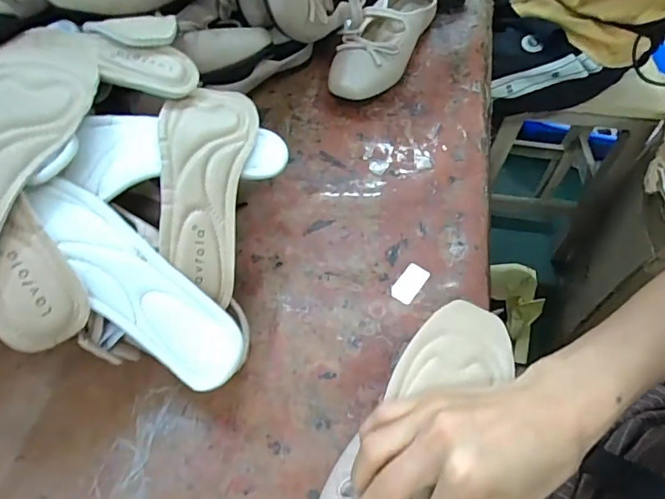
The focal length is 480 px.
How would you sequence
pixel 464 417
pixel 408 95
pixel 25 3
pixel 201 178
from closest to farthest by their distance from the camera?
pixel 464 417, pixel 201 178, pixel 25 3, pixel 408 95

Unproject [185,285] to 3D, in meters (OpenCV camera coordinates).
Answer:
(-0.101, 0.025, 0.329)

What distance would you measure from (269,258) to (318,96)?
0.23 metres

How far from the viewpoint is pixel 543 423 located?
10.25 inches

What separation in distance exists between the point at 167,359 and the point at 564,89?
802 mm

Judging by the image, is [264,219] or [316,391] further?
[264,219]

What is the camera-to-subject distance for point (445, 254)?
450 mm

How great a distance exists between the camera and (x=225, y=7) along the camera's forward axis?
1.749 ft

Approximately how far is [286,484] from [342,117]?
1.266ft

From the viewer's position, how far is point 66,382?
371 mm

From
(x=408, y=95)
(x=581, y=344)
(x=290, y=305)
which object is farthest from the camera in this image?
(x=408, y=95)

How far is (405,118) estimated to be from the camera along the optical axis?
1.830ft

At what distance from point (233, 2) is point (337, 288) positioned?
34.3 cm

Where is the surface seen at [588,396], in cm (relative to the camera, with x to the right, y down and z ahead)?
(14.6, 8.4, 27.3)

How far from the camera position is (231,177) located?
14.90 inches

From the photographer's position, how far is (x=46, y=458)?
0.34 meters

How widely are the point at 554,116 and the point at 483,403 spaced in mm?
813

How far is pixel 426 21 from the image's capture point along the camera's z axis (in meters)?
0.62

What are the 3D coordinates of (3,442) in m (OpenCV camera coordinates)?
(-0.236, 0.139, 0.343)

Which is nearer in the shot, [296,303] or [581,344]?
[581,344]

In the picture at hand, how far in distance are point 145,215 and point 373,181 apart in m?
0.23

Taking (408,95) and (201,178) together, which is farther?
(408,95)

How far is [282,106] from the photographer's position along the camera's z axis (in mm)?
558
